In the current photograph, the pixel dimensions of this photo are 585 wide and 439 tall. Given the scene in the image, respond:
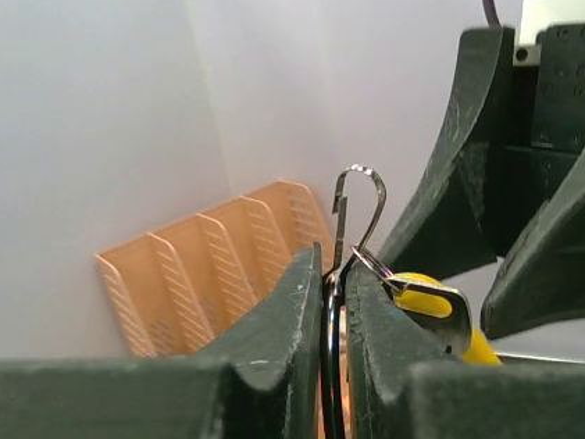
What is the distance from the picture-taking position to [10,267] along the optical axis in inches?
27.43

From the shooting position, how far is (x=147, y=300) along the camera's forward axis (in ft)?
2.75

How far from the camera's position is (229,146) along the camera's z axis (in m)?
0.98

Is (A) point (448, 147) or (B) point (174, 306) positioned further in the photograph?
(B) point (174, 306)

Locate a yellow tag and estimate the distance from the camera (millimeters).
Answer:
(424,300), 136 millimeters

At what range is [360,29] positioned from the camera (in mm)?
755

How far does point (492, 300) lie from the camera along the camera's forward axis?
0.497 ft

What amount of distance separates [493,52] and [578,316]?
109 millimetres

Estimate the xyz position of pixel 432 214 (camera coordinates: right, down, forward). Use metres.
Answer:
(0.052, -0.002, 0.197)

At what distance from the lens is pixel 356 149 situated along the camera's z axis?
840 mm

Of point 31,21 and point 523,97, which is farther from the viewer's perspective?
point 31,21

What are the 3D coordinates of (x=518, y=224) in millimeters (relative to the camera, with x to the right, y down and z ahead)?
(98, 2, 228)

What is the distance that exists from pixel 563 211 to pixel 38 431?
0.530ft

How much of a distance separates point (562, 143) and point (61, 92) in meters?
0.69

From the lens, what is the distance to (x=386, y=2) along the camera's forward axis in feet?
2.35

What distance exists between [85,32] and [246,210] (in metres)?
0.35

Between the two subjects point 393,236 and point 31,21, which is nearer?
point 393,236

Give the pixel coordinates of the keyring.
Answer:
[331, 391]

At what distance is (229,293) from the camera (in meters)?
0.89
